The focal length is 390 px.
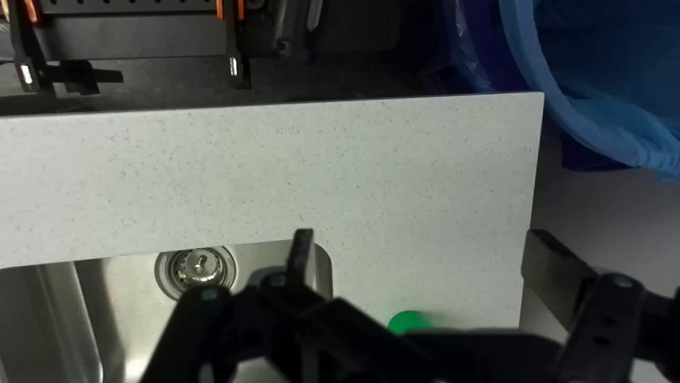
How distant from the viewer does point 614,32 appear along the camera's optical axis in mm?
773

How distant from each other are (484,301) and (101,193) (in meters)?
0.473

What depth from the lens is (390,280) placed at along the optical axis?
19.10 inches

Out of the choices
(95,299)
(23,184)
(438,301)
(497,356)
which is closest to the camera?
(497,356)

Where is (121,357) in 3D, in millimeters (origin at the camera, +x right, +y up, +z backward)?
(-352, -263, -622)

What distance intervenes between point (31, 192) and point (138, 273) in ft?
0.781

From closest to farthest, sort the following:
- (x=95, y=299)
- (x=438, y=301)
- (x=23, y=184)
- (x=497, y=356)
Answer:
(x=497, y=356) < (x=23, y=184) < (x=438, y=301) < (x=95, y=299)

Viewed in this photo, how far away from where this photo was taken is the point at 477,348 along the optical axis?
9.1cm

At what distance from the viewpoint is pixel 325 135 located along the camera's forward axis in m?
0.422

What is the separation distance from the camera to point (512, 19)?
1.520 feet

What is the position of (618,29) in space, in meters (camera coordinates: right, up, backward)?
(0.542, 0.321, -0.767)

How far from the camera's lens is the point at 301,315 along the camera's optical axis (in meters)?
0.094

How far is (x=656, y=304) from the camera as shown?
4.45 inches

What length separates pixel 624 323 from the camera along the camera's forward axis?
90 mm

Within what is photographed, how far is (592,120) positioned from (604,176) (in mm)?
266

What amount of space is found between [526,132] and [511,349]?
42.3 cm

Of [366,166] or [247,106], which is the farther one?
[366,166]

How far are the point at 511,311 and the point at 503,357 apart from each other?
1.638ft

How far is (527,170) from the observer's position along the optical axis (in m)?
0.474

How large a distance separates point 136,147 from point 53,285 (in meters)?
0.299

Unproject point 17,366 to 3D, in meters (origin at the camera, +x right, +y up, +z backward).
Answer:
(-0.393, -0.210, -0.471)

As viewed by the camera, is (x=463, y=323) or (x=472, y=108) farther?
(x=463, y=323)
